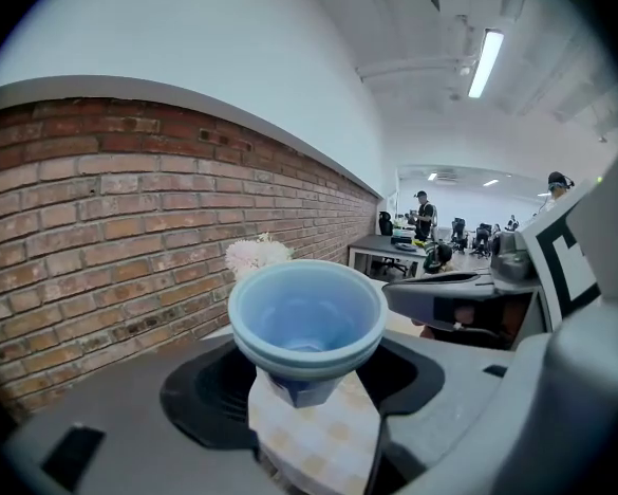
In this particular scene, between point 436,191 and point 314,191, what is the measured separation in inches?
221.49

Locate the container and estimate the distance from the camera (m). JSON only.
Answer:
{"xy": [307, 315], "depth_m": 0.091}

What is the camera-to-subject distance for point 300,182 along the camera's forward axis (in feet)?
3.010

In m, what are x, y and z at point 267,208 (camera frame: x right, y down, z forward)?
(-0.194, -0.184, 0.731)

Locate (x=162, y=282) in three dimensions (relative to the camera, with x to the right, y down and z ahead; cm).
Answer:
(-45.5, 10.7, 38.1)

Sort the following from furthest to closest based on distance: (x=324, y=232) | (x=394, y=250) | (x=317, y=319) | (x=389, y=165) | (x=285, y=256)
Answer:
(x=389, y=165), (x=394, y=250), (x=324, y=232), (x=285, y=256), (x=317, y=319)

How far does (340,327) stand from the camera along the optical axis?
85 millimetres

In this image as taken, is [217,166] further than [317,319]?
Yes

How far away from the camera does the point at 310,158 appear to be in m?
0.962

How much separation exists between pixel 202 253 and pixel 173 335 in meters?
0.314

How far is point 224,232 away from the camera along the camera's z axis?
561 mm

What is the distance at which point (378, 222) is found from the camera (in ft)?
9.398

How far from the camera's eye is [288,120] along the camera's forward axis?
0.569 m

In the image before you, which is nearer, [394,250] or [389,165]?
[394,250]

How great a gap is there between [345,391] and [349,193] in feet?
5.452

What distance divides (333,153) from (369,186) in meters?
1.020

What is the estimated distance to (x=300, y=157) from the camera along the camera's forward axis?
88.3 cm

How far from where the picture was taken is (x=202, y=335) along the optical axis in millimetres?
497
